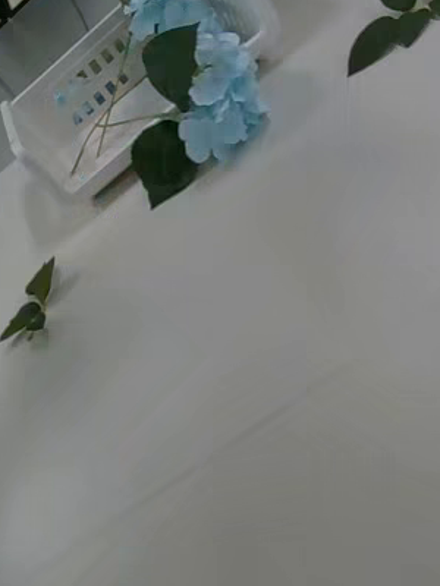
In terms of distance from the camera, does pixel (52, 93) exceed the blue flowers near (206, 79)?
Yes.

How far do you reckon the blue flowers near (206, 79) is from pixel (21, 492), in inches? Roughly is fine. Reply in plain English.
Taking depth into account, the blue flowers near (206, 79) and pixel (21, 492) are 18 in apart.

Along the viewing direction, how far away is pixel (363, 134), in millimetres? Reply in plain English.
The distance between the lens and pixel (363, 134) is 582 mm.

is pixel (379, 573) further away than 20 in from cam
No.

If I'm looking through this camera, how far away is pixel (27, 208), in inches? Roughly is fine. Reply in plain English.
The depth of pixel (27, 208) is 36 in.

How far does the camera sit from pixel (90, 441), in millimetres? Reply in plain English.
In camera coordinates, pixel (90, 441) has a depth of 499 mm.

